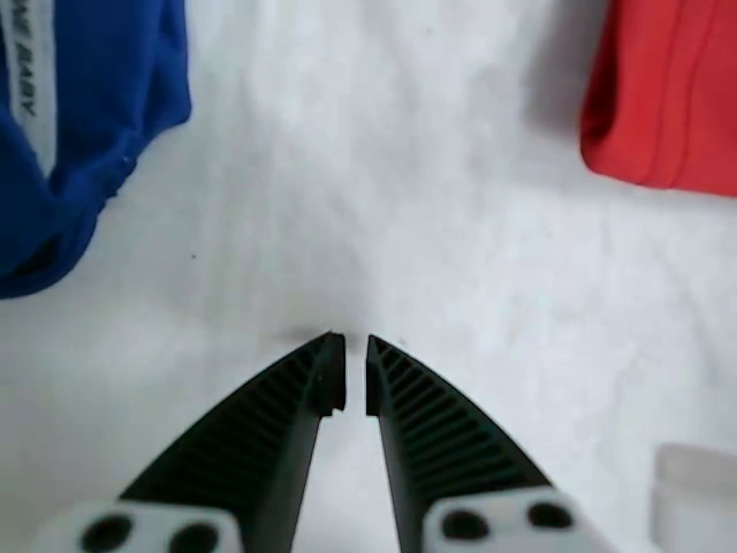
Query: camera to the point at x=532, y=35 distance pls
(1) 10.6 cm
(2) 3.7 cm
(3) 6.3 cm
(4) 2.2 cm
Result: (1)
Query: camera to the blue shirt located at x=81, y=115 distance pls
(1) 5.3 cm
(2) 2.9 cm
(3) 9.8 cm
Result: (3)
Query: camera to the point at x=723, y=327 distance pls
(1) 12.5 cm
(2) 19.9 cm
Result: (1)
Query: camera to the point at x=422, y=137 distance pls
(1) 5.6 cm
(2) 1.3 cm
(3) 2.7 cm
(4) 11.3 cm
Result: (4)
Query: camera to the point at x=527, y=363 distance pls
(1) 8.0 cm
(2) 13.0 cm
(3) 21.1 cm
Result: (2)
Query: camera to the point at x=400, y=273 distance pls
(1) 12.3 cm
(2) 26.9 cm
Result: (1)
